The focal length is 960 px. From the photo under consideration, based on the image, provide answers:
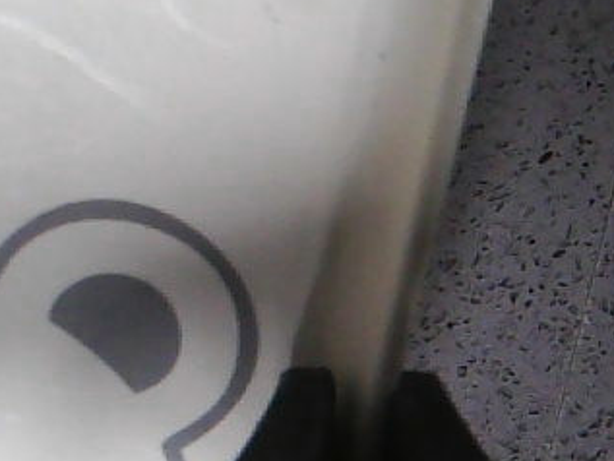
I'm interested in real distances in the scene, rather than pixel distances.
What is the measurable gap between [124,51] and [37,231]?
0.027 m

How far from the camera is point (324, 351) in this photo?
0.133 meters

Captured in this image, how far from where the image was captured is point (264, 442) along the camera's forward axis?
97mm

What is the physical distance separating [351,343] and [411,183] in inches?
0.95

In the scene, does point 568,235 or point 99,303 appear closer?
point 99,303

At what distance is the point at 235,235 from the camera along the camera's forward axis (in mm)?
132

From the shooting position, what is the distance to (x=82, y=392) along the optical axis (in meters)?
0.133

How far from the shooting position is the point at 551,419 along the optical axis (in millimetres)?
242

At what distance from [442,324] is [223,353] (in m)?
0.117

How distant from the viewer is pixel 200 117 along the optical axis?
13.3 cm

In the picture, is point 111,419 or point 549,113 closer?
point 111,419

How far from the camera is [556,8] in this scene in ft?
0.780

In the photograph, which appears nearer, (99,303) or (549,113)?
(99,303)

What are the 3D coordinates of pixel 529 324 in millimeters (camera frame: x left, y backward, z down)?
(-56, -240, 24)

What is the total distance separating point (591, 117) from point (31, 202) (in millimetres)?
155

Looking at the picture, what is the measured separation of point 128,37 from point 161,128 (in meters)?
0.014

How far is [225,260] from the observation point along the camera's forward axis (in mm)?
132

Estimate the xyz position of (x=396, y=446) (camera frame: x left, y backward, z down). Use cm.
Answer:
(-0.9, -9.7, 2.2)

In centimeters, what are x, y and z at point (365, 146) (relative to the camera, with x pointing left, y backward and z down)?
(-0.8, -13.7, -1.2)

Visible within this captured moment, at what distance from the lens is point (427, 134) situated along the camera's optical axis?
0.138m

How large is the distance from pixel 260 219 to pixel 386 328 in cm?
2.3
